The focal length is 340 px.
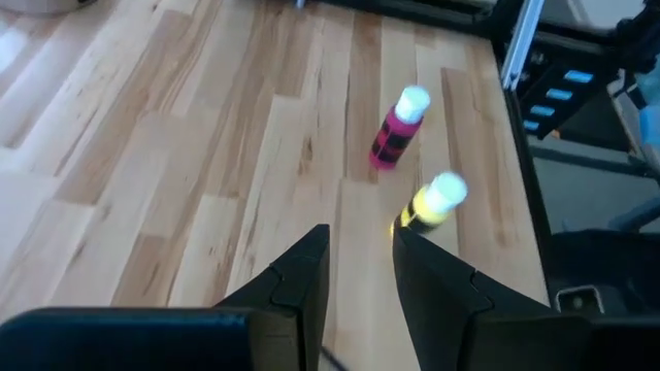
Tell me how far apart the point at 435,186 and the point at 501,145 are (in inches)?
8.74

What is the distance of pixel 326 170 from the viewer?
14.29 inches

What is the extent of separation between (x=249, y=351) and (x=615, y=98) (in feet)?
8.622

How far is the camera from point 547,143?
1679mm

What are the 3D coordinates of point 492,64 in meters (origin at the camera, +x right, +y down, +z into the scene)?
(0.245, -0.189, 0.506)

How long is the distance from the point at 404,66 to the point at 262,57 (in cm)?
19.5

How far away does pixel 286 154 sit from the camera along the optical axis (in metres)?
0.364

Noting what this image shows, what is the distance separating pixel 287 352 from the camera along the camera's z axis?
2.04 inches

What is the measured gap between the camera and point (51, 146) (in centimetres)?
32.1

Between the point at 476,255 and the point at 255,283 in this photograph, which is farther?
the point at 476,255

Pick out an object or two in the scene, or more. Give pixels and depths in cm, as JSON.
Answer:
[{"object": "yellow pot", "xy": [432, 201], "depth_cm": 26.6}]

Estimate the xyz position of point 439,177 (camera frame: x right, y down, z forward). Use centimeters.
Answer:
(8.4, -0.8, 26.2)

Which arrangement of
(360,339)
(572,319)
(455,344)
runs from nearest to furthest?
(572,319), (455,344), (360,339)

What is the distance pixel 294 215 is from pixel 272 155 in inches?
2.94

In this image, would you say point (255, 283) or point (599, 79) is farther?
point (599, 79)

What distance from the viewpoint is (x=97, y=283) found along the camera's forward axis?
27.2cm

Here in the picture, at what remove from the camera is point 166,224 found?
30.5 cm

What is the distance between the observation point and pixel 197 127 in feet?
1.187
